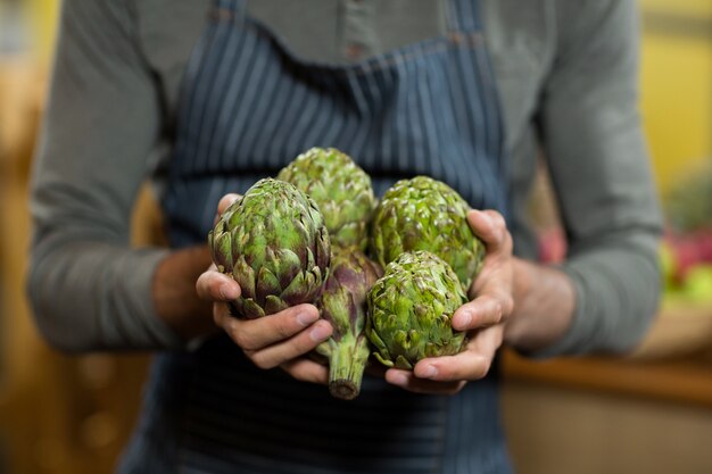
Operator: Give the 3D distance separating the artichoke at pixel column 347, row 319 and the artichoke stem at pixel column 347, row 367. (in mm)
Robot: 35 millimetres
Operator: Give the 3D distance separating pixel column 403, row 297 and pixel column 124, row 106. (in mm)
Robot: 450 millimetres
Operator: Give the 3D distance separating pixel column 228, row 172 and pixel column 268, row 167. (in mm)
Robot: 48 millimetres
Operator: Of the artichoke at pixel column 347, row 319 and pixel column 228, row 172, which sits deeper in the scene?
Robot: pixel column 228, row 172
